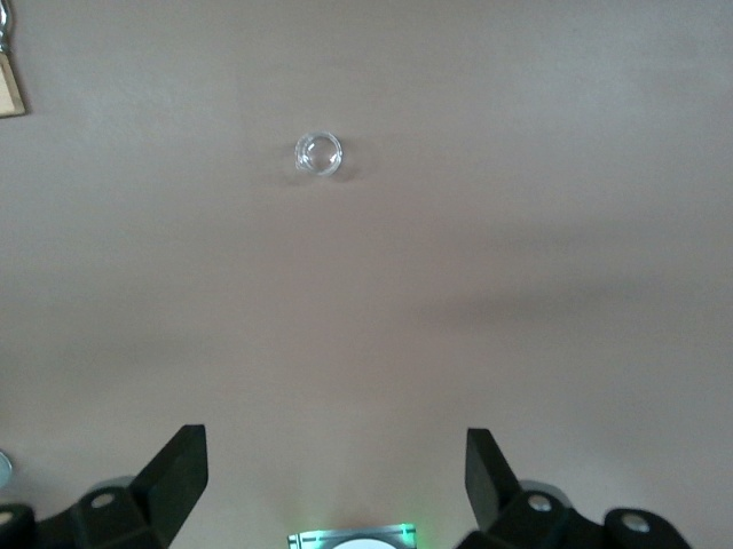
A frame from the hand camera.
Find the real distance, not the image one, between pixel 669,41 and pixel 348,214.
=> 41.6 cm.
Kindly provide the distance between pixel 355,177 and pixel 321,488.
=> 45.4 cm.
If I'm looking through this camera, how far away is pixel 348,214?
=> 54.2 cm.
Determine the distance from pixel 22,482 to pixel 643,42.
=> 99.4 cm.
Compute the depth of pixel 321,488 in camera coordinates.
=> 65.4 cm.
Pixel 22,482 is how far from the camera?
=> 63.1 cm.
